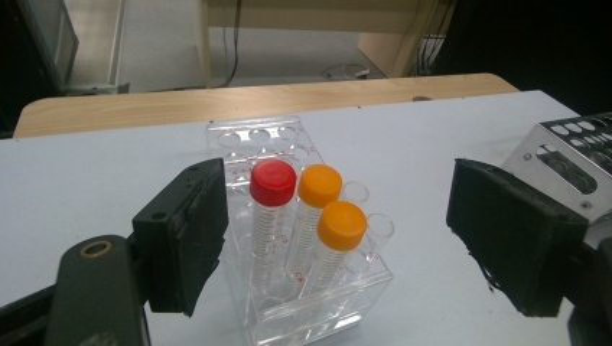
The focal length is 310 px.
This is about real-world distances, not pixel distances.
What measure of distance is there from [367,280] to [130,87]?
5.520 ft

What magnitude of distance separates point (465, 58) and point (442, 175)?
123.8cm

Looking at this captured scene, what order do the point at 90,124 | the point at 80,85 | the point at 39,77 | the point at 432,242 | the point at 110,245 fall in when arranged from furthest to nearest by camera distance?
the point at 80,85 → the point at 39,77 → the point at 90,124 → the point at 432,242 → the point at 110,245

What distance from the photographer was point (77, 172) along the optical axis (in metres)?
0.280

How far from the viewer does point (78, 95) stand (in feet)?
4.593

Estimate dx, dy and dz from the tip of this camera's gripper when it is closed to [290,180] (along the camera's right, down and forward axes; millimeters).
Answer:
(-16, 2, 28)

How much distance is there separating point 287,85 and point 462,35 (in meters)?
1.220

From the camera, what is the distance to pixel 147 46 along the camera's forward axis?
72.07 inches

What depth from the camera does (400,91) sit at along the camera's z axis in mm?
531

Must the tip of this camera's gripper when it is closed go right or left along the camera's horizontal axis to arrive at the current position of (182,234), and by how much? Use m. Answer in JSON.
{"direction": "left", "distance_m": 0.036}

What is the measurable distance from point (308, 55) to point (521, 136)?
1.836m

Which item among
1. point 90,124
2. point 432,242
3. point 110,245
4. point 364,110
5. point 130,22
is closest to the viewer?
point 110,245

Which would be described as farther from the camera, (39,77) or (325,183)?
(39,77)

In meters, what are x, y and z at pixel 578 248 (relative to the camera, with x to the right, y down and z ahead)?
(0.058, 0.016, 0.066)

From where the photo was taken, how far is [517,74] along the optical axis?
1.152 metres

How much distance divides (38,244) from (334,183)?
23.0 cm

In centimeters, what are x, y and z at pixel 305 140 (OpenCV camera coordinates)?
(0.0, -2.6, 25.3)

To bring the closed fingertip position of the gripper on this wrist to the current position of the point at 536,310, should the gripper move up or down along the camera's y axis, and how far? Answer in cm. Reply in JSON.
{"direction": "down", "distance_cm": 3.0}

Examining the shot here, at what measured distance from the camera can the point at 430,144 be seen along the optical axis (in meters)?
0.398

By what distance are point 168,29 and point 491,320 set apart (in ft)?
7.630

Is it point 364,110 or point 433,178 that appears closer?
point 433,178

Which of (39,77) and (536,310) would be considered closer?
(536,310)

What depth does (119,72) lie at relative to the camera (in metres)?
1.595

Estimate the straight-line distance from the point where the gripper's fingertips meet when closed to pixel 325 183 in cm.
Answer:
3.7

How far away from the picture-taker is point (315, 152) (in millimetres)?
246

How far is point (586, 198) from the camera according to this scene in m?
0.302

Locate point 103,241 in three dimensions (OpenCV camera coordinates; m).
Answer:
(-0.041, 0.014, 0.063)
